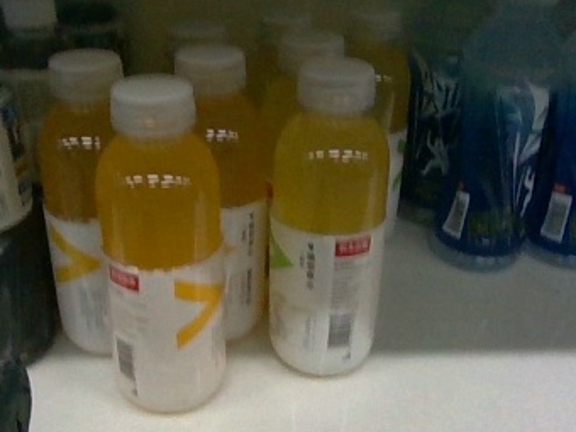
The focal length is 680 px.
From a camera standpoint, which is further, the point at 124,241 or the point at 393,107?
the point at 393,107

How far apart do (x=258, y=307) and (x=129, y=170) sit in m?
0.15

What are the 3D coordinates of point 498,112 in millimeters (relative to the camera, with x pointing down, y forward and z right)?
(-71, 477, 145)

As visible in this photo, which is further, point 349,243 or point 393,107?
point 393,107

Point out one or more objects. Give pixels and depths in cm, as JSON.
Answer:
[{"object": "yellow drink bottles", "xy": [166, 243], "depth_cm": 32.4}]

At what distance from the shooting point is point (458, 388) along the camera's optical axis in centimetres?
41.4

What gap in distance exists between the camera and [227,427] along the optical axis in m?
0.38

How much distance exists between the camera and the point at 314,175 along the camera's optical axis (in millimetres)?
355

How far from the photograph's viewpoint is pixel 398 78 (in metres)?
0.49

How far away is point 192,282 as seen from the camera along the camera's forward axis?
0.34 m

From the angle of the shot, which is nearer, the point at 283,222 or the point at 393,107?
the point at 283,222

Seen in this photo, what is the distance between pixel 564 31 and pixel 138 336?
0.35 metres

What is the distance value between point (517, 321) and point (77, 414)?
0.30m

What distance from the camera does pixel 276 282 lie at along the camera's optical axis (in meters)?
0.39

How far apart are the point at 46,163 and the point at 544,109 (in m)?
0.34

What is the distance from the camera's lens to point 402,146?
1.690 ft

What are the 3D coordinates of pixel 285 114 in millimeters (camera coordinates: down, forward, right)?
(-57, 384, -2)

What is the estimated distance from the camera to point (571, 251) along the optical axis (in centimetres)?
52.8
